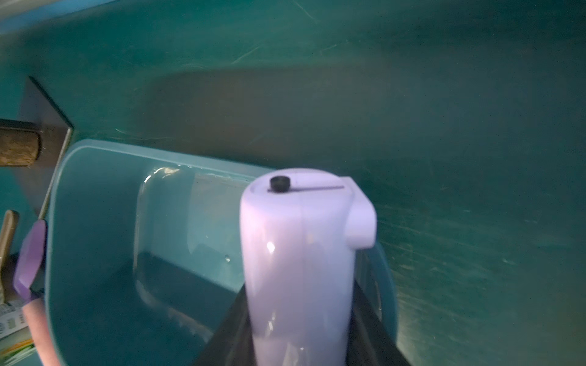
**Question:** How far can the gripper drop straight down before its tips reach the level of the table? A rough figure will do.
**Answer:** About 6 centimeters

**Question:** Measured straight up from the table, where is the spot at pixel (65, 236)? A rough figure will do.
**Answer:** About 7 centimeters

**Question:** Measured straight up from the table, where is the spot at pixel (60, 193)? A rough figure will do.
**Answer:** About 7 centimeters

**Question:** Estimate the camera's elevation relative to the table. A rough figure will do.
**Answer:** About 15 centimeters

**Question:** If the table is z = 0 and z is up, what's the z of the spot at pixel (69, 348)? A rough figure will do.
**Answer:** About 7 centimeters

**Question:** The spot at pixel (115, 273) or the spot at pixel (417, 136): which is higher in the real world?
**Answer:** The spot at pixel (115, 273)

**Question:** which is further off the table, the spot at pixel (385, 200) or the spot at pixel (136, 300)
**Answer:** The spot at pixel (136, 300)

